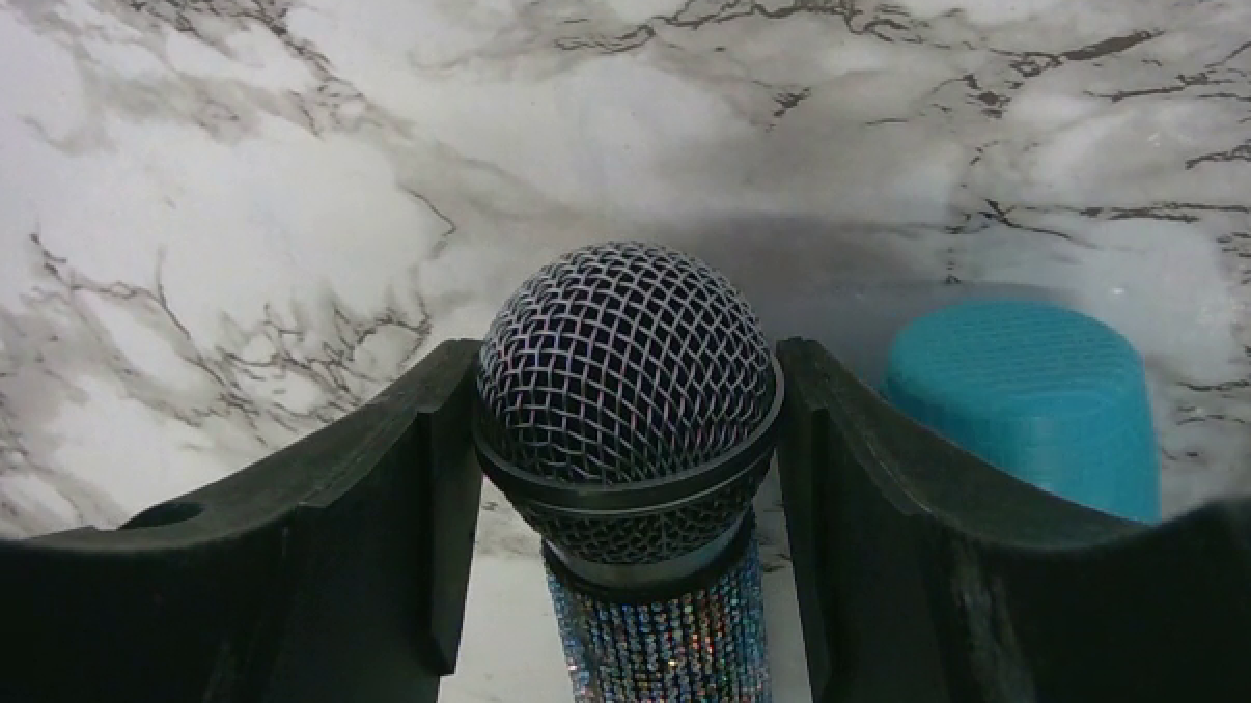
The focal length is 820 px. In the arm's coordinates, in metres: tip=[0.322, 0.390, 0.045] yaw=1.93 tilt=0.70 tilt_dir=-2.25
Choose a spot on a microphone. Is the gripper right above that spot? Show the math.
Microphone: at (629, 380)
Where the gripper would land: (687, 317)
Error right in the picture ≈ 0.014 m (measured parallel to the ground, though from here the point appears left of the landing spot)
Error up in the picture ≈ 0.013 m (measured parallel to the ground, though from here the point appears below the landing spot)
Picture right, in the arm's axes = (cos(yaw), sin(yaw)) = (cos(1.93), sin(1.93)) = (-0.352, 0.936)
Picture up, in the arm's axes = (-sin(yaw), cos(yaw)) = (-0.936, -0.352)
Move = error right × picture right + error up × picture up = 0.014 × (-0.352, 0.936) + 0.013 × (-0.936, -0.352) = (-0.017, 0.009) m
New position = tip + move = (0.322, 0.390) + (-0.017, 0.009) = (0.305, 0.399) m
Length of the move = √((-0.017)² + 0.009²) = 0.019 m
Lined up (within 0.02 m)? 0.019 < 0.02, so yes
